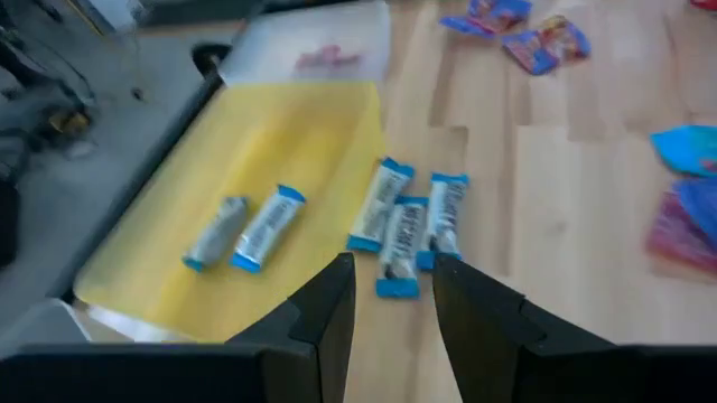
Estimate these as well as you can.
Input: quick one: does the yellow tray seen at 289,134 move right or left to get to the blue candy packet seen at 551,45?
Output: right
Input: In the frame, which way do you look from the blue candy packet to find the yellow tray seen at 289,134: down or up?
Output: down
